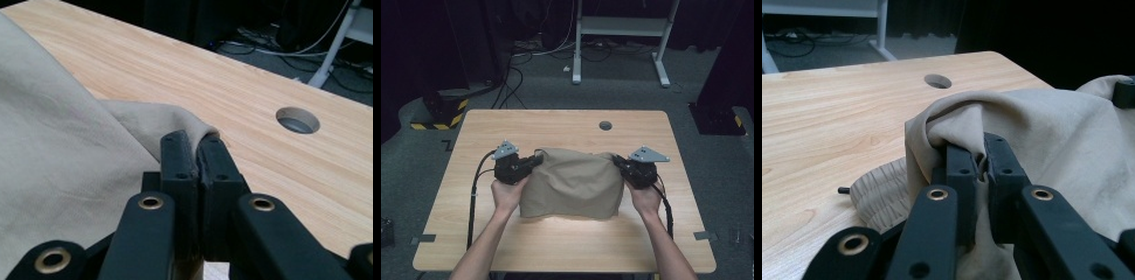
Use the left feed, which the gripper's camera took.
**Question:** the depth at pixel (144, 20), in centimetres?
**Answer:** About 141.1 centimeters

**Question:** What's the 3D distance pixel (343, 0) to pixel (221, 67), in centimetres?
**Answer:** About 156.4 centimeters

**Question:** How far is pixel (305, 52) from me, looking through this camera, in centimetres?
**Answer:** About 190.4 centimeters

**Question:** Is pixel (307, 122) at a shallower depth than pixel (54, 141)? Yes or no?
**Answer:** No

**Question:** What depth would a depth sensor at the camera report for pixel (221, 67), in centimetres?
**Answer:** About 43.2 centimeters

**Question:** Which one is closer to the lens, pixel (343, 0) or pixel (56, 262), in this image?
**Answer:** Pixel (56, 262)

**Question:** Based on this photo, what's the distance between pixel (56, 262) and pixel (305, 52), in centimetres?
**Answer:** About 207.4 centimeters

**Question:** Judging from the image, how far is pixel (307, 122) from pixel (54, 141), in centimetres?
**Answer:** About 29.2 centimeters

